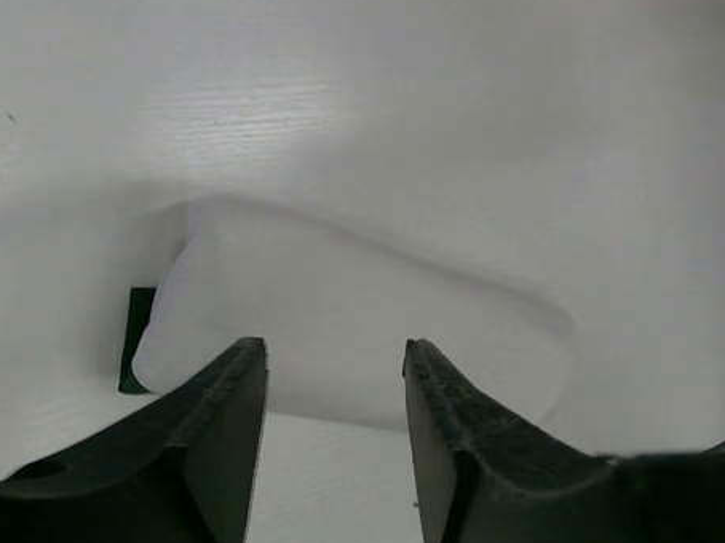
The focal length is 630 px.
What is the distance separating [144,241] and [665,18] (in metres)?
0.423

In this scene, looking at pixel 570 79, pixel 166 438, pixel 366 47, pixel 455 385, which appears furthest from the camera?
pixel 570 79

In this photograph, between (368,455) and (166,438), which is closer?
(166,438)

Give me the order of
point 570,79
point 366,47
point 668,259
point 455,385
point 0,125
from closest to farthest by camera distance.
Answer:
point 455,385, point 0,125, point 366,47, point 570,79, point 668,259

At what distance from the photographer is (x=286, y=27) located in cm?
33.5

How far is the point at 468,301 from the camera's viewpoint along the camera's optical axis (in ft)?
1.182

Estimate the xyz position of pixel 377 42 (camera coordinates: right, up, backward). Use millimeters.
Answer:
(9, 133, -363)

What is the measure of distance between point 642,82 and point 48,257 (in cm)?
42.8

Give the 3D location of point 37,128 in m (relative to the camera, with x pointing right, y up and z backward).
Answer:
(-0.148, 0.065, -0.282)

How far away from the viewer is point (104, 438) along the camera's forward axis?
0.296 feet

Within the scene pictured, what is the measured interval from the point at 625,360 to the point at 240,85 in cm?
36.2

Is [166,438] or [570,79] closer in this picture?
[166,438]

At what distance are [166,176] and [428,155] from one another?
0.523 ft

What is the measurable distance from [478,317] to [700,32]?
1.089 ft

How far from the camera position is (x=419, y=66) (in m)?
0.378

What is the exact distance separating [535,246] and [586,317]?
7.7cm

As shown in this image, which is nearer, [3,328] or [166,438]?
[166,438]

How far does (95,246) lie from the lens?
0.298 metres

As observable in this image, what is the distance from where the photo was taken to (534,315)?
395mm

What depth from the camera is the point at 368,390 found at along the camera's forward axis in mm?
333

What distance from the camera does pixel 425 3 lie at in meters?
0.376

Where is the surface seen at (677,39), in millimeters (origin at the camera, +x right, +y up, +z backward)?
(248, 183, -492)

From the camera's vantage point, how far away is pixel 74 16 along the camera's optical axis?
0.285 m
